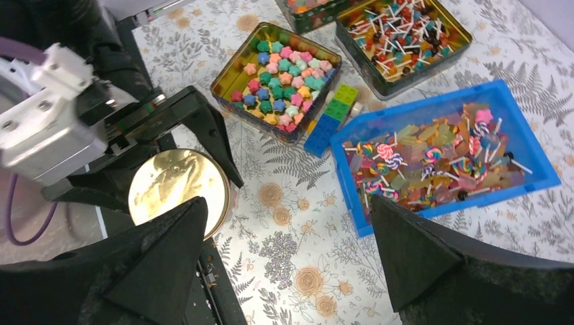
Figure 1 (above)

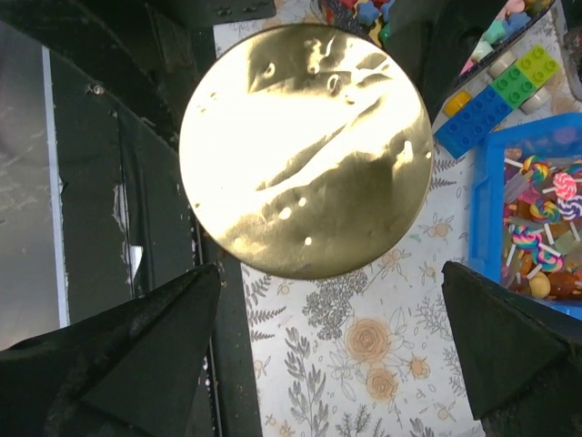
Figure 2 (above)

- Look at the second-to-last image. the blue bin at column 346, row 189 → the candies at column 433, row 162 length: 13 cm
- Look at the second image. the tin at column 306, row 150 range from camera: 13 cm
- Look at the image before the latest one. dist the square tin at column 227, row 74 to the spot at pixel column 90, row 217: 34 cm
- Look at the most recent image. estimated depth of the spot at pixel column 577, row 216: 32 cm
